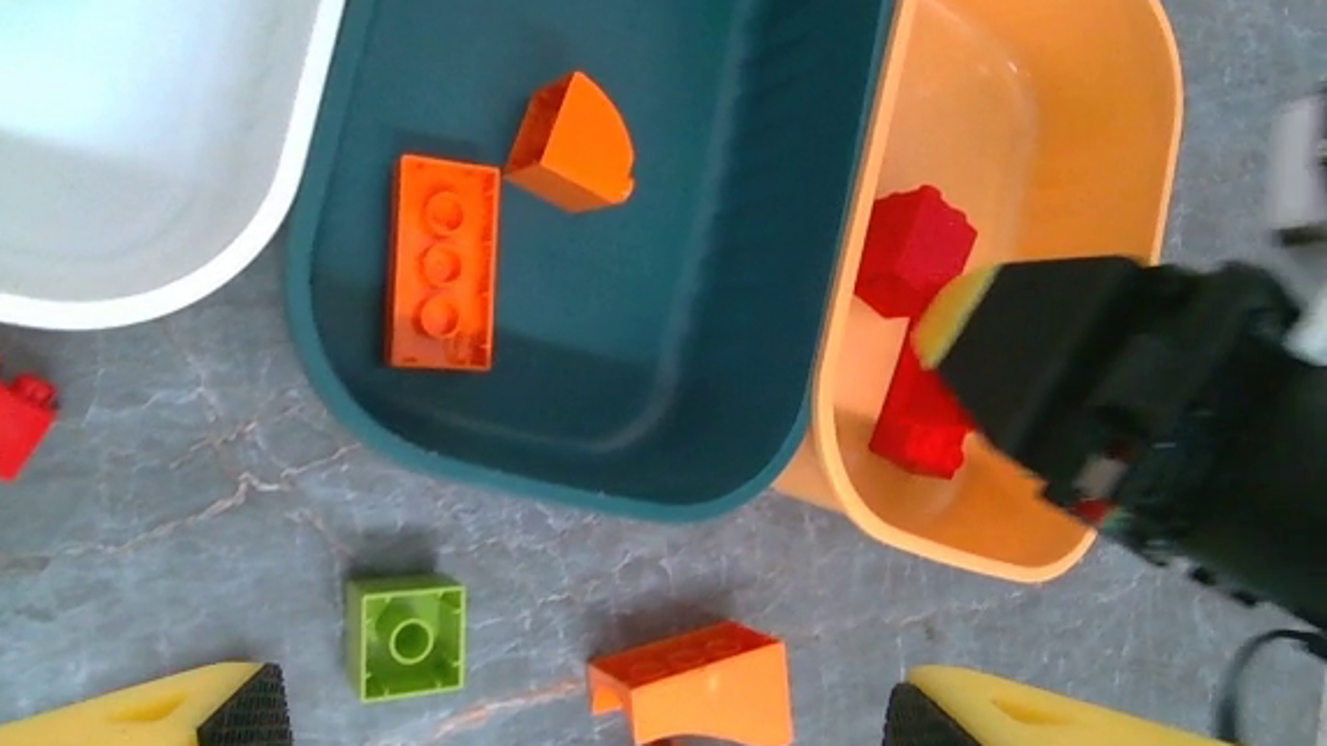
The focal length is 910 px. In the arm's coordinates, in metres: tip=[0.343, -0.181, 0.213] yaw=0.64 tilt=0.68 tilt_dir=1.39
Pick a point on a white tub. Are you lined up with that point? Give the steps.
White tub: pixel (195, 161)
Going straight down, the gripper lands at: (248, 491)
Error right in the picture ~ -0.013 m
Error up in the picture ~ 0.096 m
Picture right, in the arm's axes = (cos(yaw), sin(yaw)) = (cos(0.64), sin(0.64)) = (0.802, 0.597)
Picture up, in the arm's axes = (-sin(yaw), cos(yaw)) = (-0.597, 0.802)
Move = error right * picture right + error up * picture up = -0.013 * (0.802, 0.597) + 0.096 * (-0.597, 0.802) = (-0.068, 0.069) m
Target = tip + move = (0.343, -0.181) + (-0.068, 0.069) = (0.275, -0.112) m
Distance to move = sqrt((-0.068)**2 + 0.069**2) = 0.097 m
Lined up (within 0.02 m)? 0.097 >= 0.02, so no
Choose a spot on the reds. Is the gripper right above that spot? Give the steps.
Reds: pixel (911, 251)
Going straight down, the gripper lands at: (248, 491)
Error right in the picture ~ 0.231 m
Error up in the picture ~ 0.076 m
Picture right, in the arm's axes = (cos(yaw), sin(yaw)) = (cos(0.64), sin(0.64)) = (0.802, 0.597)
Picture up, in the arm's axes = (-sin(yaw), cos(yaw)) = (-0.597, 0.802)
Move = error right * picture right + error up * picture up = 0.231 * (0.802, 0.597) + 0.076 * (-0.597, 0.802) = (0.140, 0.199) m
Target = tip + move = (0.343, -0.181) + (0.140, 0.199) = (0.483, 0.018) m
Distance to move = sqrt(0.140**2 + 0.199**2) = 0.243 m
Lined up (within 0.02 m)? 0.243 >= 0.02, so no
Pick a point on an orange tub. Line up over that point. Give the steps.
Orange tub: pixel (1050, 91)
Going straight down, the gripper lands at: (248, 491)
Error right in the picture ~ 0.345 m
Error up in the picture ~ 0.156 m
Picture right, in the arm's axes = (cos(yaw), sin(yaw)) = (cos(0.64), sin(0.64)) = (0.802, 0.597)
Picture up, in the arm's axes = (-sin(yaw), cos(yaw)) = (-0.597, 0.802)
Move = error right * picture right + error up * picture up = 0.345 * (0.802, 0.597) + 0.156 * (-0.597, 0.802) = (0.184, 0.331) m
Target = tip + move = (0.343, -0.181) + (0.184, 0.331) = (0.527, 0.150) m
Distance to move = sqrt(0.184**2 + 0.331**2) = 0.379 m
Lined up before moving (within 0.02 m)? 0.379 >= 0.02, so no
